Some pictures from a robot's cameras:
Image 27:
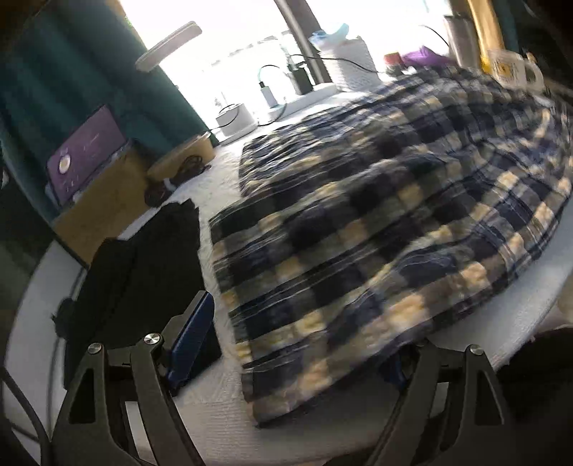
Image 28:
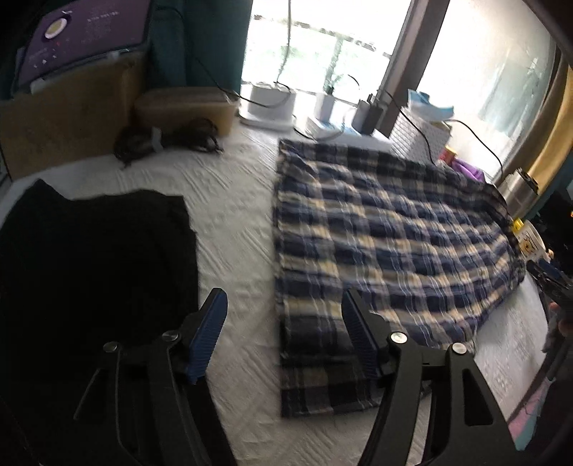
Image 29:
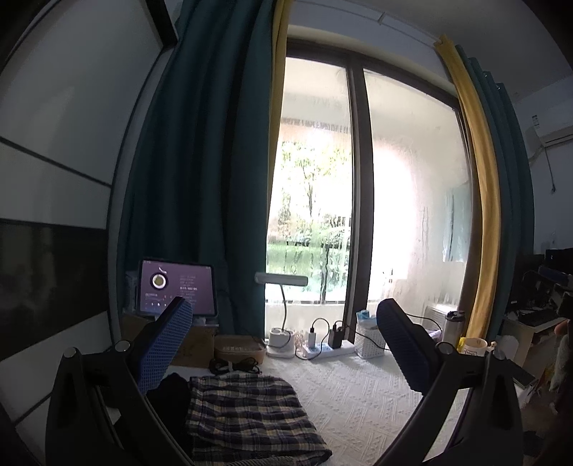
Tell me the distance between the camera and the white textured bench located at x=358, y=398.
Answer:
43.0cm
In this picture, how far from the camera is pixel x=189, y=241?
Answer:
67.7cm
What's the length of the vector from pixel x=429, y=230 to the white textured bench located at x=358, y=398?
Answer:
77.9cm
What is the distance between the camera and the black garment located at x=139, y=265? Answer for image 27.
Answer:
23.3cm
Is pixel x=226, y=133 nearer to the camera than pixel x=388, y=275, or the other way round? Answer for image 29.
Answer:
pixel x=226, y=133
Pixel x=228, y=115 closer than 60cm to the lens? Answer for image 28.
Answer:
yep
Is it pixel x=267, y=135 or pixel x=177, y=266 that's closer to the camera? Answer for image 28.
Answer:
pixel x=177, y=266
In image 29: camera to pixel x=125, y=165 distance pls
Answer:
50.7cm
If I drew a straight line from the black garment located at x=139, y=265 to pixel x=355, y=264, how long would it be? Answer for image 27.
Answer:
25.1cm
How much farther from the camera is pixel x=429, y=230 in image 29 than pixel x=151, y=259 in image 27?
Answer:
63.1cm
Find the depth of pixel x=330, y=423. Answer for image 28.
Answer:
10.6cm
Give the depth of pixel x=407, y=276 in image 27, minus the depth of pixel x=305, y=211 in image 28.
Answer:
-13.4cm
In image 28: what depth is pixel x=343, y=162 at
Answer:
29.3cm
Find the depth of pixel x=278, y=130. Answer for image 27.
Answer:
36.5cm
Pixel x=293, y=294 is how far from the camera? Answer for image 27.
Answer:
12.6cm
